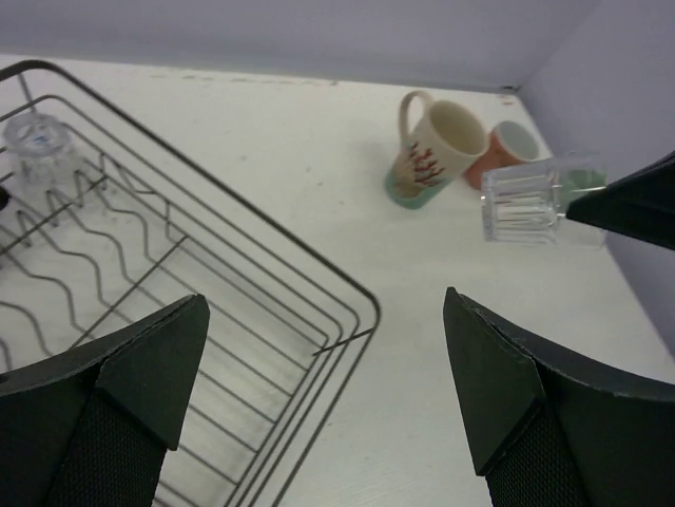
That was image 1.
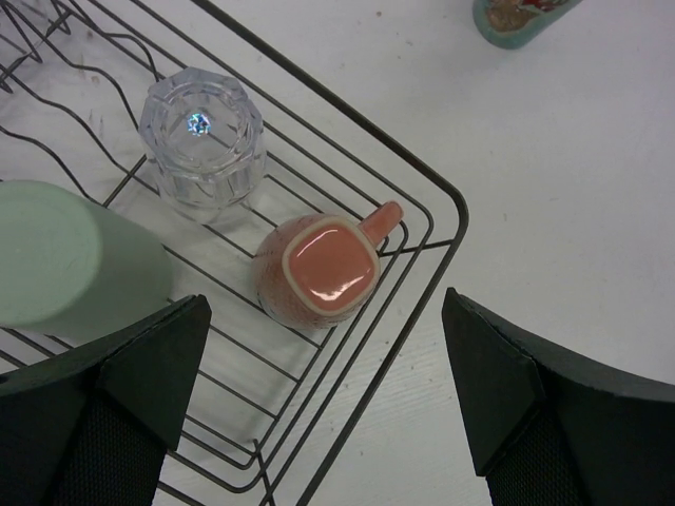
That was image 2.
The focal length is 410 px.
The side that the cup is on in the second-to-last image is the right.
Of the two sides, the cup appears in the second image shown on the left.
